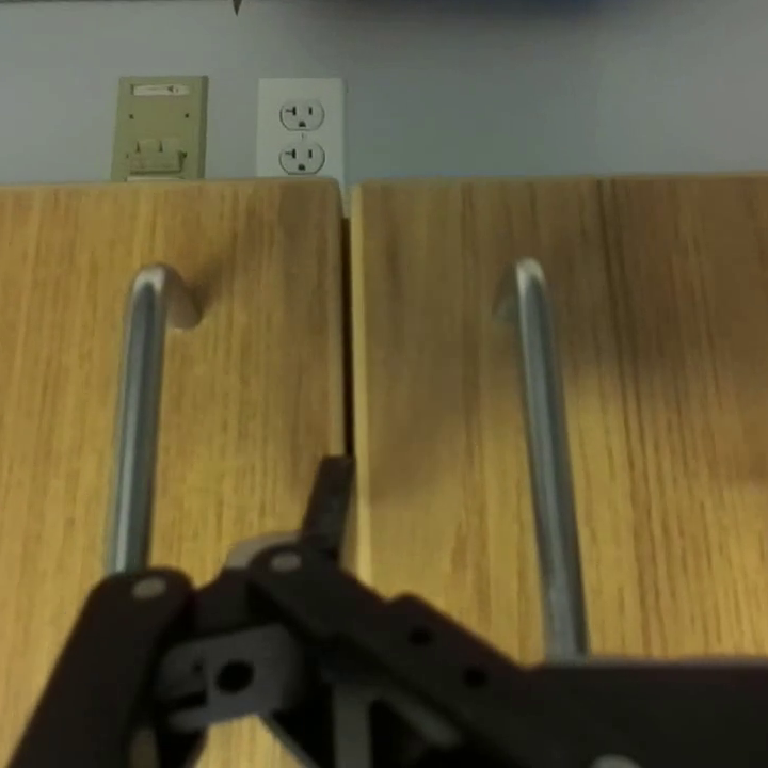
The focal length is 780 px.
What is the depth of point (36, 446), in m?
0.172
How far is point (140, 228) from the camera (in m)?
0.188
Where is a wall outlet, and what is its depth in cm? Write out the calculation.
Position in the image: (301, 102)
Edge pixels: (257, 129), (343, 132)
Span in the image = √((343 - 257)² + (132 - 129)²) = 86 px
True span ≈ 6.8 cm
Depth = focal length · true span / span in the image = 780 · 6.8 / 86 = 61.7 cm
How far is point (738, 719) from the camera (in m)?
0.087
